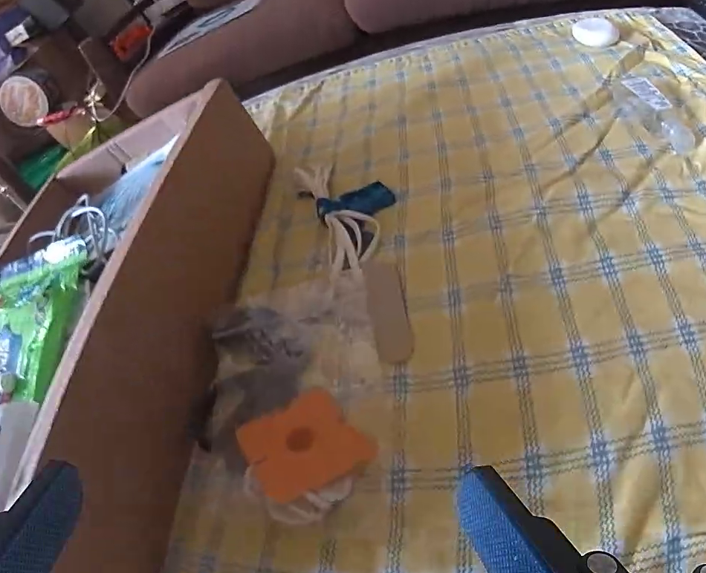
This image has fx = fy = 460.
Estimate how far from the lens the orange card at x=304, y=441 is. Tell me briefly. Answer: About 19.8 cm from the camera.
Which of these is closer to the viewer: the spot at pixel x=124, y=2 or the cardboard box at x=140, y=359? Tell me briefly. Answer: I'd say the cardboard box at x=140, y=359.
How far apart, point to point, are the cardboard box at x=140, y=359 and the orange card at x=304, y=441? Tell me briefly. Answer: Just about 8.8 cm.
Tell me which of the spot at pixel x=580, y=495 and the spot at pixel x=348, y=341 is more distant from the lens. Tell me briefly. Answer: I think the spot at pixel x=348, y=341.
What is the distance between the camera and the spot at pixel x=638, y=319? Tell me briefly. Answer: It's about 18.9 cm away.
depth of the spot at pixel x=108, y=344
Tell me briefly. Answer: Estimated at 18.2 cm.
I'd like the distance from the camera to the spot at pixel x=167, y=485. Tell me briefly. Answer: Estimated at 20.1 cm.
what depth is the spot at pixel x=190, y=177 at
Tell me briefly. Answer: 26.4 cm.
